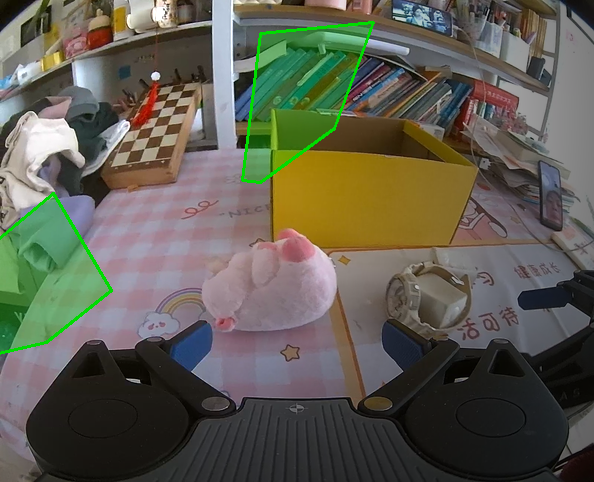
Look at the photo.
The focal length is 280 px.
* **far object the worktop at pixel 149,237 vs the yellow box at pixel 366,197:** The worktop.
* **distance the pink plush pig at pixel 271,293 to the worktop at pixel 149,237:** 22.5 cm.
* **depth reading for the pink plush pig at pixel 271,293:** 19.4 cm.
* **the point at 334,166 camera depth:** 25.3 cm.
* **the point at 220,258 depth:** 30.1 cm.
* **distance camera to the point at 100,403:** 5.0 cm.
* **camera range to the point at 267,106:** 59.2 cm.
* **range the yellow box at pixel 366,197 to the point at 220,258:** 17.2 cm.
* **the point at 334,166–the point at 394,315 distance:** 14.9 cm.
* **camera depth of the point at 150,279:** 27.0 cm.
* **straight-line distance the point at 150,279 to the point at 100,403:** 24.6 cm.
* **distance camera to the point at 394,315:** 23.3 cm.
